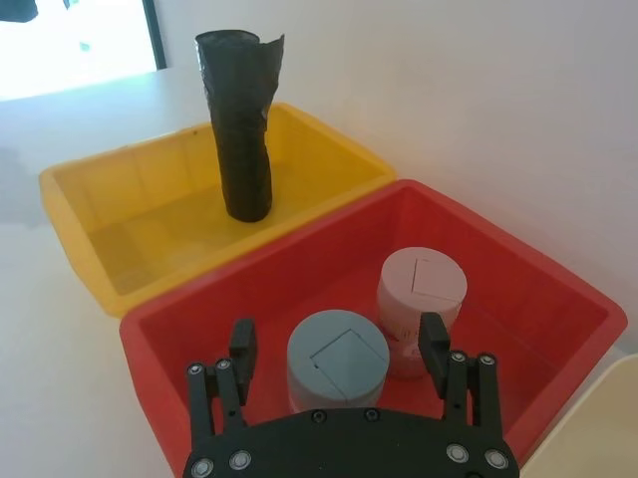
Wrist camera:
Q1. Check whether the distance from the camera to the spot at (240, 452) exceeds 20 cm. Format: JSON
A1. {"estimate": false}

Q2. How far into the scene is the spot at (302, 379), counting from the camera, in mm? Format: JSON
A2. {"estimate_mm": 188}

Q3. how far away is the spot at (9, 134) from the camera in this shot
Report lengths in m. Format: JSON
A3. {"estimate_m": 0.540}

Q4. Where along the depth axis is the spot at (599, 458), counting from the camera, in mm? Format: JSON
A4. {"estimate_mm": 234}

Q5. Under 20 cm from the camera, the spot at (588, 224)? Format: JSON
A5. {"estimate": false}

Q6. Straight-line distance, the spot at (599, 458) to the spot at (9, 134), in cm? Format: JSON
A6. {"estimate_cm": 73.0}

